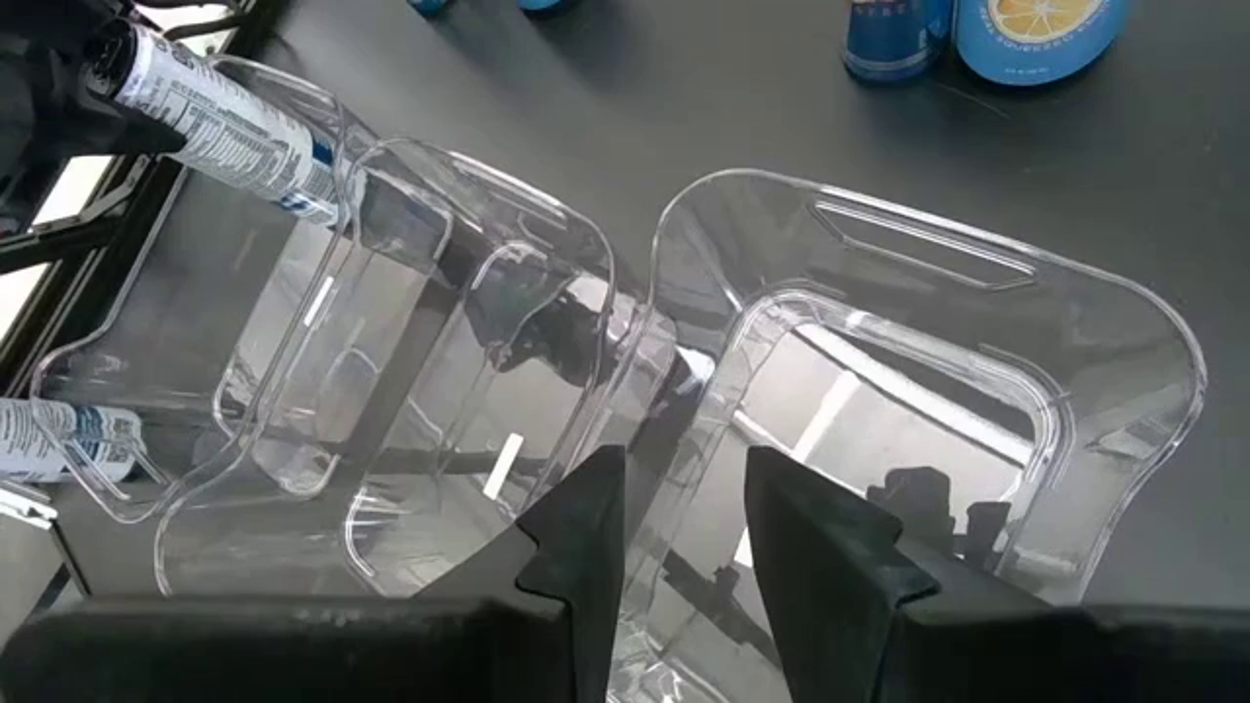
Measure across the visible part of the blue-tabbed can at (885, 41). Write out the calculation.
Real size ≈ 4.6 cm
Endpoints: (846, 41), (946, 41)
Size in the image = 946 − 846 = 100 px
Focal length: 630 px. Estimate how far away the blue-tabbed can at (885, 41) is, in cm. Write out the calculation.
Distance from the camera = focal length × real size ÷ size in the image = 630 × 4.6 ÷ 100 = 29.0 cm
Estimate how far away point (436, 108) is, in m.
0.459
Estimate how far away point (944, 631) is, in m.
0.051
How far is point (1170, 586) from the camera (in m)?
0.241
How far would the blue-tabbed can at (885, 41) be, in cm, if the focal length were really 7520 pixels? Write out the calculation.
Distance from the camera = focal length × real size ÷ size in the image = 7520 × 4.6 ÷ 100 = 345.9 cm
